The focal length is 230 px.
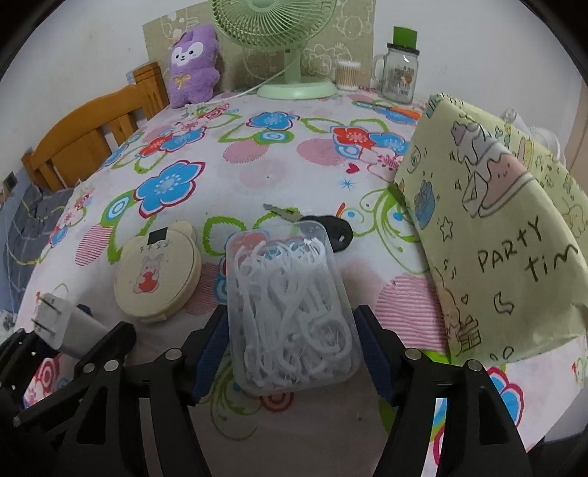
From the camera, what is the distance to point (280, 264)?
0.121 m

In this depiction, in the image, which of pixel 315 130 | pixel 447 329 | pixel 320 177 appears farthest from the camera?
pixel 315 130

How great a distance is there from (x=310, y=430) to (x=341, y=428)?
0.63 inches

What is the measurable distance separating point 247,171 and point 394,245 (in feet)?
0.497

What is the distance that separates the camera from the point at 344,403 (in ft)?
0.311

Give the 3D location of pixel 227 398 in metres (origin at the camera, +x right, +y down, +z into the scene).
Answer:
(-0.034, 0.078, 0.098)

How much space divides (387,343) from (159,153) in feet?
1.124

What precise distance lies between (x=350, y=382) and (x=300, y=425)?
0.114 ft

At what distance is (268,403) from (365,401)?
0.165 feet

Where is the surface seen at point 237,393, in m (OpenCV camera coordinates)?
(-0.029, 0.075, 0.100)

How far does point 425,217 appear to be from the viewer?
0.136 m

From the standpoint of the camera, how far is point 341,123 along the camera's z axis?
0.284m

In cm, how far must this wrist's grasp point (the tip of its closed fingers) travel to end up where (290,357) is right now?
3.6

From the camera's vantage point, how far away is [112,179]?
0.240 m

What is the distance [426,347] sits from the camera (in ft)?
0.352

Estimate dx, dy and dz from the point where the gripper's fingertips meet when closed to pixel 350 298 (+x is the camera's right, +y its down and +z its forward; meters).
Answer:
(0.034, -0.009, 0.001)

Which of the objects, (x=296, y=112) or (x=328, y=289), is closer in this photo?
(x=328, y=289)

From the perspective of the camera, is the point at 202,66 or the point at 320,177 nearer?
the point at 320,177

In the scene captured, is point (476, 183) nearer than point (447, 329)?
Yes

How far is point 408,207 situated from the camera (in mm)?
165

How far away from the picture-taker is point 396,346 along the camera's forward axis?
2.91 inches

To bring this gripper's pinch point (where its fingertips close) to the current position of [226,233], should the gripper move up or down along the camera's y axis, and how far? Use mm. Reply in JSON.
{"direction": "up", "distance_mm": 50}

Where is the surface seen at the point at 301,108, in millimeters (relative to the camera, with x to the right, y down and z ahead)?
(15, -241, 327)

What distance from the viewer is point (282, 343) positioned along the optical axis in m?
0.099

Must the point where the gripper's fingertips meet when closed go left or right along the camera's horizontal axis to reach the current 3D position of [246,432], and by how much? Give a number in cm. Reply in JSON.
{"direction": "left", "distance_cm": 2.5}

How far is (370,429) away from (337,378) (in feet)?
0.128

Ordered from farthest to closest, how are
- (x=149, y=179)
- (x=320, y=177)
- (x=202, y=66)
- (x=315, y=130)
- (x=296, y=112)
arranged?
(x=202, y=66), (x=296, y=112), (x=315, y=130), (x=149, y=179), (x=320, y=177)
